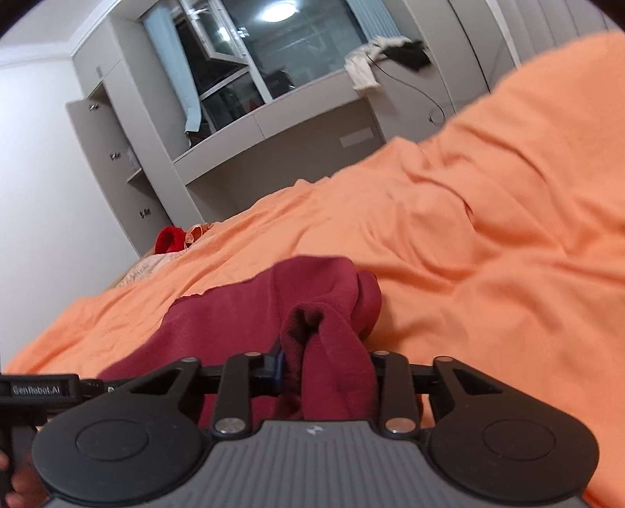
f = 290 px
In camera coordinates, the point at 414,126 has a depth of 146 cm.
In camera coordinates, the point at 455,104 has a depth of 134 cm.
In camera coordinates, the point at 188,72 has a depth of 176 cm.
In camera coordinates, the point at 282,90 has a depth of 214 cm.
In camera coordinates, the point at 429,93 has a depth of 134 cm.
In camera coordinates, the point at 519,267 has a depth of 17 cm.
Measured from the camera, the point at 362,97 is 148 cm away.
